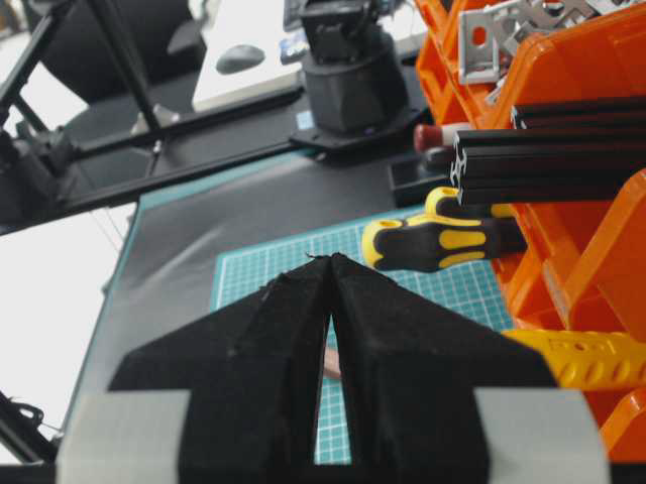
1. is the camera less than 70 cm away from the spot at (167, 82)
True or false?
False.
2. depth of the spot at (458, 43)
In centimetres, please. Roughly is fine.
31 cm.
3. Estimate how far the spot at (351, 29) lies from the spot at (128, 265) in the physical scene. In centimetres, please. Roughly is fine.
35 cm.
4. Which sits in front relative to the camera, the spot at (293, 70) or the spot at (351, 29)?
The spot at (351, 29).
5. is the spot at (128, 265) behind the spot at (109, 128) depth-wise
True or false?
False.
